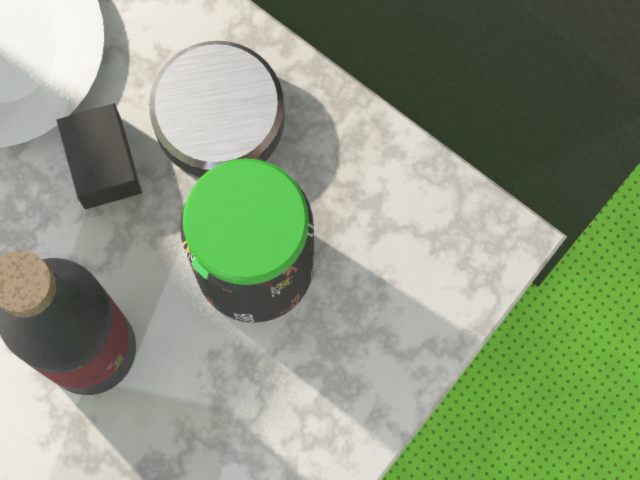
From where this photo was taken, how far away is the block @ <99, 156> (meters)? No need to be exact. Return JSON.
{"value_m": 0.95}
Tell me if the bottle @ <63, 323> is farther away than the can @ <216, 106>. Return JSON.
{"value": false}
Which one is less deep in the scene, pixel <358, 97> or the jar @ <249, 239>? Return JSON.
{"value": "jar @ <249, 239>"}
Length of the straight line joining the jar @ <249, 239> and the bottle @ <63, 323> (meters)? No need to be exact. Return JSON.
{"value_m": 0.11}
